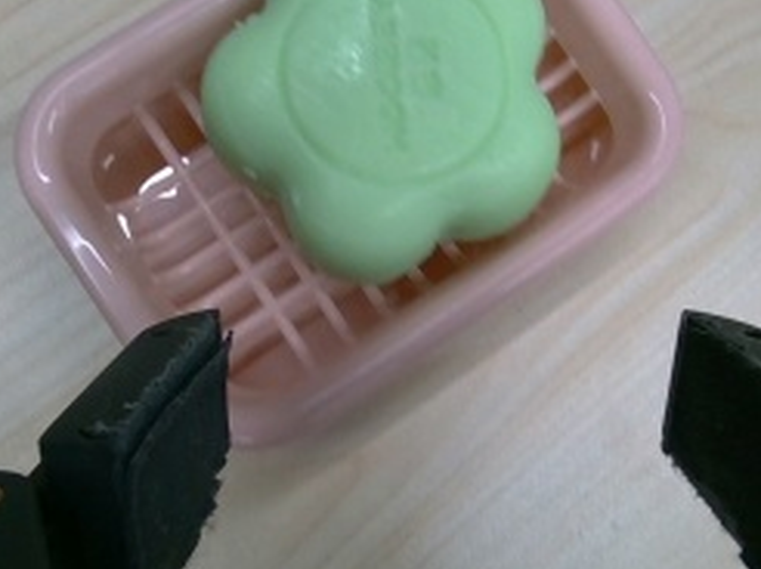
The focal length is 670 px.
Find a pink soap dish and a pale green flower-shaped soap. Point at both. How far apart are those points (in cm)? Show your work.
Pink soap dish: pixel (174, 242), depth ≈ 14.8 cm
Pale green flower-shaped soap: pixel (378, 115), depth ≈ 11.2 cm
Difference in the image plane ≈ 4.9 cm
Depth difference = 14.8 − 11.2 = 3.6 cm
Distance = √(difference in the image plane² + depth difference²) = √(4.9² + 3.6²) = 6.1 cm
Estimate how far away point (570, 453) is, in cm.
16.5
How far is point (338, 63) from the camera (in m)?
0.11
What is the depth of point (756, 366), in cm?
7.9
